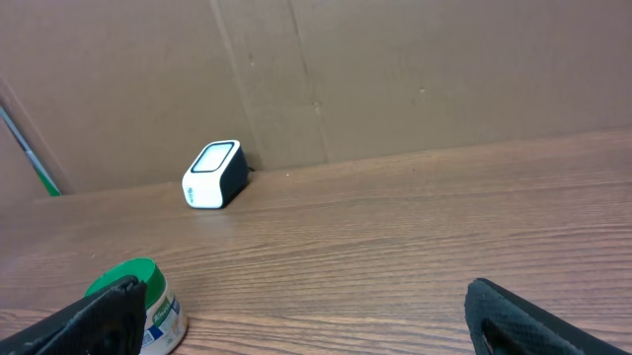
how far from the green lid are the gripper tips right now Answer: 0.281 m.
